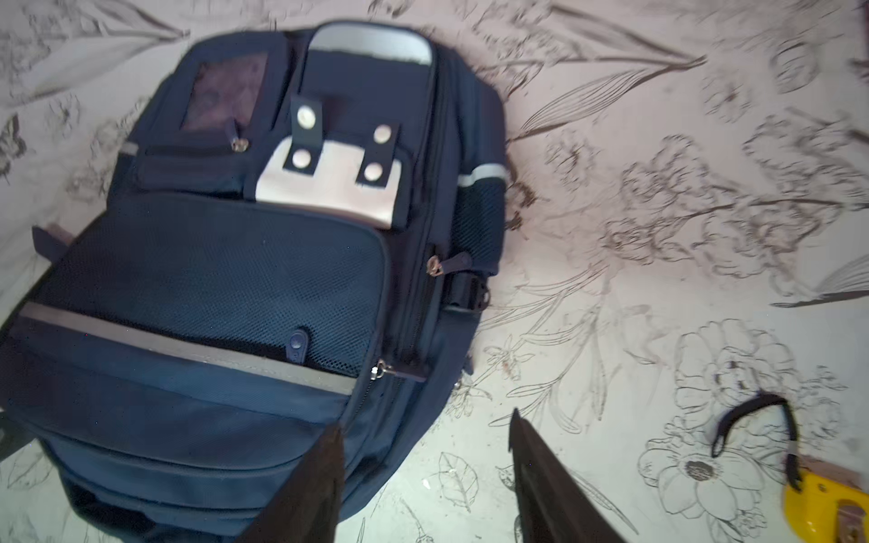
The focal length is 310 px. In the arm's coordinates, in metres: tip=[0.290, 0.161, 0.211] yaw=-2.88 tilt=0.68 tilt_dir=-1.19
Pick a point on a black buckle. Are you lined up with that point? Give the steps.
Black buckle: pixel (466, 291)
Spot straight below the gripper: (440, 376)
Error right in the picture ~ 0.021 m
Error up in the picture ~ 0.060 m
Picture right, in the arm's axes = (cos(yaw), sin(yaw)) = (cos(-2.88), sin(-2.88)) = (-0.966, -0.259)
Picture up, in the arm's axes = (-sin(yaw), cos(yaw)) = (0.259, -0.966)
Move = error right * picture right + error up * picture up = 0.021 * (-0.966, -0.259) + 0.060 * (0.259, -0.966) = (-0.005, -0.063) m
Target = tip + move = (0.290, 0.161) + (-0.005, -0.063) = (0.285, 0.098) m
Distance to move = sqrt((-0.005)**2 + (-0.063)**2) = 0.063 m
Lined up (within 0.02 m)? 0.063 >= 0.02, so no
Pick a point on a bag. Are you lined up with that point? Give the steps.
Bag: pixel (267, 298)
Spot straight below the gripper: (440, 376)
Error right in the picture ~ -0.118 m
Error up in the picture ~ 0.052 m
Picture right, in the arm's axes = (cos(yaw), sin(yaw)) = (cos(-2.88), sin(-2.88)) = (-0.966, -0.259)
Picture up, in the arm's axes = (-sin(yaw), cos(yaw)) = (0.259, -0.966)
Move = error right * picture right + error up * picture up = -0.118 * (-0.966, -0.259) + 0.052 * (0.259, -0.966) = (0.127, -0.020) m
Target = tip + move = (0.290, 0.161) + (0.127, -0.020) = (0.417, 0.141) m
Distance to move = sqrt(0.127**2 + (-0.020)**2) = 0.129 m
Lined up (within 0.02 m)? 0.129 >= 0.02, so no
